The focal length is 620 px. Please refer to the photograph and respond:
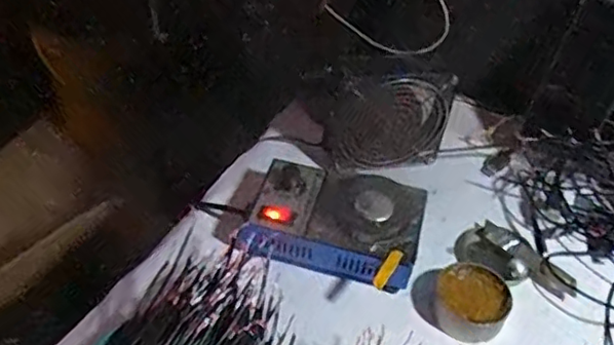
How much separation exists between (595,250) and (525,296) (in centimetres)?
10.1

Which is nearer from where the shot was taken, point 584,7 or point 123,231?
point 584,7

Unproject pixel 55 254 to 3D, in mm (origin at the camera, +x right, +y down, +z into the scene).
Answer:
(-326, 106, 820)

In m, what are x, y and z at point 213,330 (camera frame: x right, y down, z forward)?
(-0.066, 0.111, 0.442)

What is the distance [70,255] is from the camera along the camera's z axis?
2.742 feet

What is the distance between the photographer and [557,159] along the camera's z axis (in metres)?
0.636

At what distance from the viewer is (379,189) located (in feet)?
1.780

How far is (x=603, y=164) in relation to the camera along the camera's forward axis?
2.079 feet

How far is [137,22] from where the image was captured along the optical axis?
74.2cm

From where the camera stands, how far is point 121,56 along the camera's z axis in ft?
2.479

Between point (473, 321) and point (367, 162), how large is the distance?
0.650 ft

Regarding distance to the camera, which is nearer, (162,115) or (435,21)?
(435,21)

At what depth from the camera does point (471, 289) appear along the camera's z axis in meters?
0.520

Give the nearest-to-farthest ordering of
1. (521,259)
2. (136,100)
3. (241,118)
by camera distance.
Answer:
1. (521,259)
2. (136,100)
3. (241,118)

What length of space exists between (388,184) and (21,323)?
1.823 ft

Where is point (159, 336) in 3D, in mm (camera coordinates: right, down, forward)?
(-101, 112, 429)

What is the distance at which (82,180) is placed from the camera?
2.635 feet

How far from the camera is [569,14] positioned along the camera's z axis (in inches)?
24.75

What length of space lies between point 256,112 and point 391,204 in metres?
0.430

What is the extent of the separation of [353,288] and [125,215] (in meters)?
0.437

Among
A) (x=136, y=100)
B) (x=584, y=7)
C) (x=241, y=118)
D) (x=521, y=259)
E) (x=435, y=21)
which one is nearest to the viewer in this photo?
(x=521, y=259)

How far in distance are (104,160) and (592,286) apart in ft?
1.946
